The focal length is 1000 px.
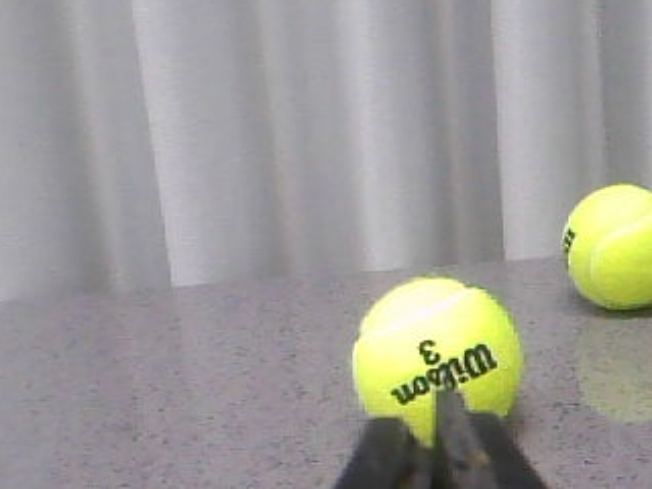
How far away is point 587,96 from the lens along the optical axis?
64.7cm

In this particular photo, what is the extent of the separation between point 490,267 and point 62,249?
0.961 ft

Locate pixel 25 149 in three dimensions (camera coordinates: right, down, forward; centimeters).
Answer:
(-19.7, -6.2, 68.7)

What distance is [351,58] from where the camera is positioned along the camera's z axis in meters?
0.64

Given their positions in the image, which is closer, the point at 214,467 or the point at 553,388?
the point at 214,467

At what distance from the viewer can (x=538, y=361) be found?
47.3cm

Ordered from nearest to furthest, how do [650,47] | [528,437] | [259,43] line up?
[528,437], [650,47], [259,43]

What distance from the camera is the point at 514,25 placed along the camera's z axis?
0.62m

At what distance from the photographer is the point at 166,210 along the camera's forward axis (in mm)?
681

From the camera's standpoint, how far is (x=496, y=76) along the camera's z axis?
0.64 m

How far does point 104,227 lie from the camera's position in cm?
71.1

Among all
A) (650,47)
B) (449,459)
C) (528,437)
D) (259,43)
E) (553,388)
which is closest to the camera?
(449,459)

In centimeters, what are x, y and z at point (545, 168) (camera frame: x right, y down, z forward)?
(14.4, -5.0, 64.6)

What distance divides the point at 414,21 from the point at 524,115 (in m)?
0.09

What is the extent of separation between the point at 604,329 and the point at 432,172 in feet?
0.66

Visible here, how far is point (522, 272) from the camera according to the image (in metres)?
0.63

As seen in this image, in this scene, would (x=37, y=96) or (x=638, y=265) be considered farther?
(x=37, y=96)

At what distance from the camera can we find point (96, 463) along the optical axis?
429 mm

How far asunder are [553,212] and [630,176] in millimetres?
58

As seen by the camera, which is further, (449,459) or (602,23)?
(602,23)

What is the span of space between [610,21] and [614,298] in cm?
21.3

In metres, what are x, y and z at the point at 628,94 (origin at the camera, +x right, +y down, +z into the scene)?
(0.198, -0.098, 0.640)

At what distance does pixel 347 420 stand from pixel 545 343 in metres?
0.12
